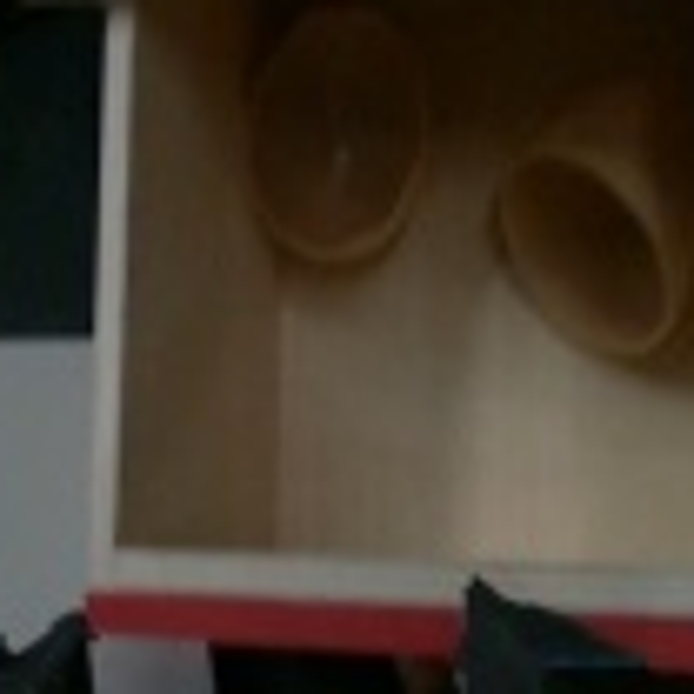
I'd like to know the distance between the drawer at (470, 190) and the wooden box at (437, 150). Measure in millimeters.
Answer: 10 mm
Report the depth value at the drawer at (470, 190). Measure in millimeters.
Answer: 228 mm
What is the direct line distance between the spot at (316, 130) and the spot at (343, 363) in millimeters?
Answer: 37 mm
Can you tell how far the wooden box at (437, 150) is from the camera in millimeters?
Answer: 230 mm
what depth is the spot at (83, 210) at
Measure in millimeters.
Answer: 294 mm
What's the z-distance of the spot at (343, 363) from the camera in millimeters?
Answer: 230 mm
